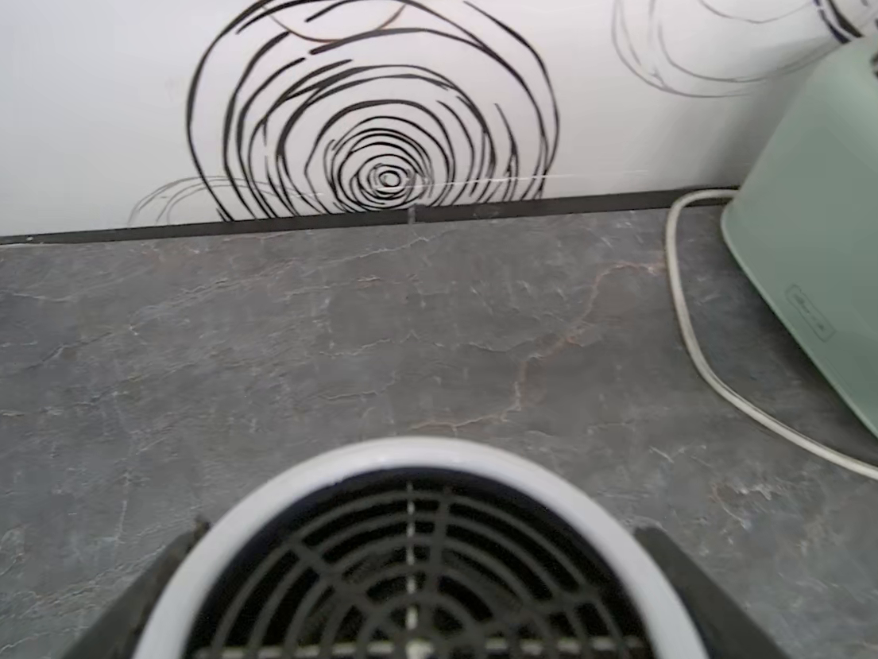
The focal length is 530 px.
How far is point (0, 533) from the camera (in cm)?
34.3
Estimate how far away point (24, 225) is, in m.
0.504
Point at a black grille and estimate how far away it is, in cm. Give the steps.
Location: (416, 600)
Edges: (209, 597), (626, 597)
Span in pixels = 626 - 209 = 417 px
Real span ≈ 5.4 cm
Distance from the camera = focal length * real span / span in pixels = 530 * 5.4 / 417 = 6.9 cm
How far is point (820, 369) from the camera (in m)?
0.363
